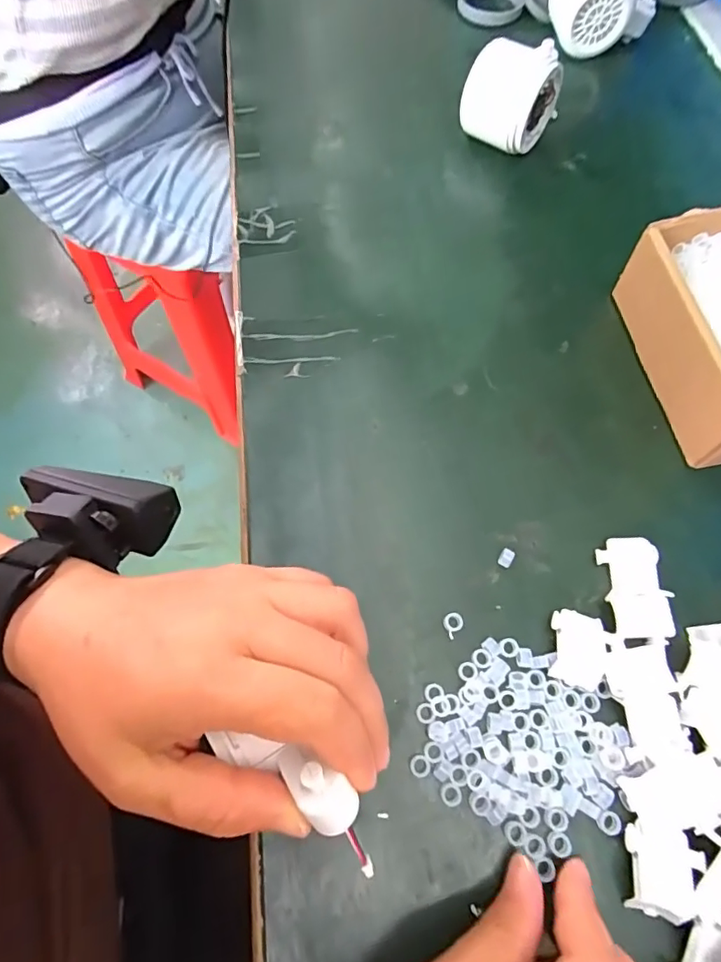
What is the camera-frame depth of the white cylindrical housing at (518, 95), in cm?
38.6
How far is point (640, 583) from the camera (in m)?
0.261
